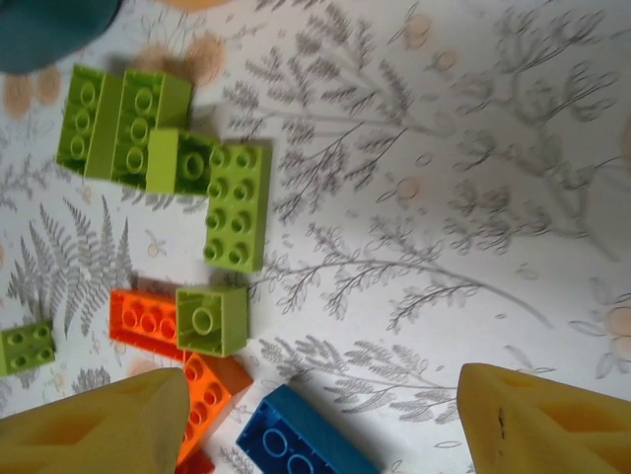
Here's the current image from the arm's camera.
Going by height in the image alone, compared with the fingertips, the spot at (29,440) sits lower.
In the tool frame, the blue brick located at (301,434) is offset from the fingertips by 0.8 centimetres to the left, 7.9 centimetres down and 4.7 centimetres forward.
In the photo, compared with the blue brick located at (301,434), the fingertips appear higher.
